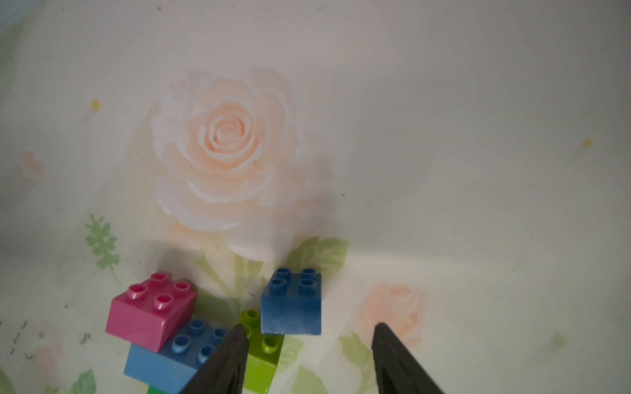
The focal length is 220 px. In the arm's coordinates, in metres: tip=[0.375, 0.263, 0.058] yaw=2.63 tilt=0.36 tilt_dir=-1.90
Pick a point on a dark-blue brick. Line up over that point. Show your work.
Dark-blue brick: pixel (290, 307)
Going straight down, the gripper lands at: (313, 306)
Offset right in the image ≈ -0.012 m
Offset up in the image ≈ -0.001 m
Image right, in the arm's axes = (cos(yaw), sin(yaw)) = (cos(2.63), sin(2.63)) = (-0.872, 0.490)
Image up, in the arm's axes = (-sin(yaw), cos(yaw)) = (-0.490, -0.872)
Move = offset right * image right + offset up * image up = -0.012 * (-0.872, 0.490) + (-0.001) * (-0.490, -0.872) = (0.011, -0.005) m
Goal = tip + move = (0.375, 0.263) + (0.011, -0.005) = (0.386, 0.258) m
Length of the move = sqrt(0.011^2 + (-0.005)^2) = 0.012 m
Lined up already (within 0.02 m)? 0.012 < 0.02, so yes
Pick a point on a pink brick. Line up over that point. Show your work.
Pink brick: pixel (150, 312)
Going straight down, the gripper lands at: (313, 306)
Offset right in the image ≈ -0.098 m
Offset up in the image ≈ -0.014 m
Image right, in the arm's axes = (cos(yaw), sin(yaw)) = (cos(2.63), sin(2.63)) = (-0.872, 0.490)
Image up, in the arm's axes = (-sin(yaw), cos(yaw)) = (-0.490, -0.872)
Move = offset right * image right + offset up * image up = -0.098 * (-0.872, 0.490) + (-0.014) * (-0.490, -0.872) = (0.092, -0.036) m
Goal = tip + move = (0.375, 0.263) + (0.092, -0.036) = (0.467, 0.227) m
Length of the move = sqrt(0.092^2 + (-0.036)^2) = 0.099 m
Lined up already (within 0.02 m)? 0.099 >= 0.02, so no
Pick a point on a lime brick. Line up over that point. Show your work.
Lime brick: pixel (263, 355)
Going straight down, the gripper lands at: (313, 306)
Offset right in the image ≈ -0.030 m
Offset up in the image ≈ -0.035 m
Image right, in the arm's axes = (cos(yaw), sin(yaw)) = (cos(2.63), sin(2.63)) = (-0.872, 0.490)
Image up, in the arm's axes = (-sin(yaw), cos(yaw)) = (-0.490, -0.872)
Move = offset right * image right + offset up * image up = -0.030 * (-0.872, 0.490) + (-0.035) * (-0.490, -0.872) = (0.043, 0.016) m
Goal = tip + move = (0.375, 0.263) + (0.043, 0.016) = (0.418, 0.279) m
Length of the move = sqrt(0.043^2 + 0.016^2) = 0.046 m
Lined up already (within 0.02 m)? 0.046 >= 0.02, so no
